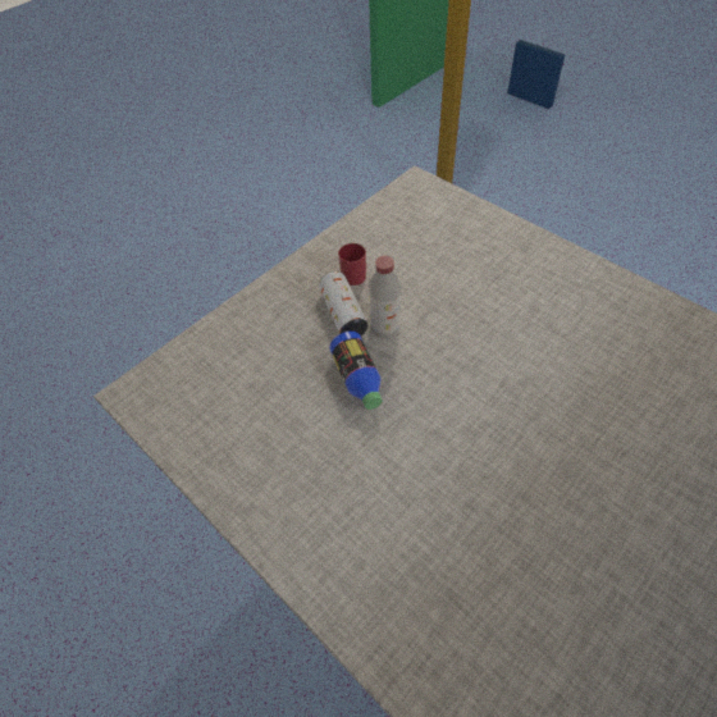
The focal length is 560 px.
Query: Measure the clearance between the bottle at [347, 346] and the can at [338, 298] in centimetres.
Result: 2.1
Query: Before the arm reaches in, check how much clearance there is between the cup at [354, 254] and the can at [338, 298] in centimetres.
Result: 0.8
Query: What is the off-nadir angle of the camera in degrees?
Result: 37
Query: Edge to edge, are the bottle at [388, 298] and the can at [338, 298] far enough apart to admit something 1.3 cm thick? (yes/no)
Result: no
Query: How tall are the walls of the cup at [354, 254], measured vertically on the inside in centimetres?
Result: 6.2
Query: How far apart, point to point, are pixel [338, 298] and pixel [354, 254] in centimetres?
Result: 13.5
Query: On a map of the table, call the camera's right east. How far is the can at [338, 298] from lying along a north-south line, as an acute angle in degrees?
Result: 16
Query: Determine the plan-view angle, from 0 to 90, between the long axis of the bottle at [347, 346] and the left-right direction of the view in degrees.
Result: 69
